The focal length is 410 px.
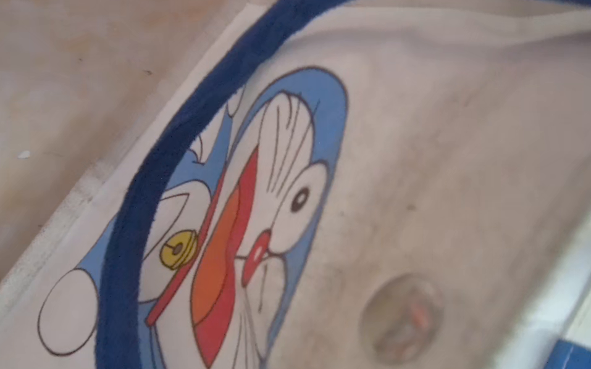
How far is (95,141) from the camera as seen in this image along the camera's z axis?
282 mm

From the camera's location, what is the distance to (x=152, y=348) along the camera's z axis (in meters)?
0.13

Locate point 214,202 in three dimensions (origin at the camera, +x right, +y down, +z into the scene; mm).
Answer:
(-31, 7, 153)

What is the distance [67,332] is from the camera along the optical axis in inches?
6.66

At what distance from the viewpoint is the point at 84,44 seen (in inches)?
11.28

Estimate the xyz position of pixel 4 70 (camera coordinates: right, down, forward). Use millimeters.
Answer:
(-193, -71, 260)

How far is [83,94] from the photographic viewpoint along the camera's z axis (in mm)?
282

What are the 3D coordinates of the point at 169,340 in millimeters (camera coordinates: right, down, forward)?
(-42, 49, 130)

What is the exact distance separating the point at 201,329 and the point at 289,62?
0.09m

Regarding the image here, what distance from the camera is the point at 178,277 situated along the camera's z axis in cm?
14.5

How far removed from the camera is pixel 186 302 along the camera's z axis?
0.14 meters

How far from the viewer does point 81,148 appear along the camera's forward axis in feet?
0.91

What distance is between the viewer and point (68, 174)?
0.27 meters
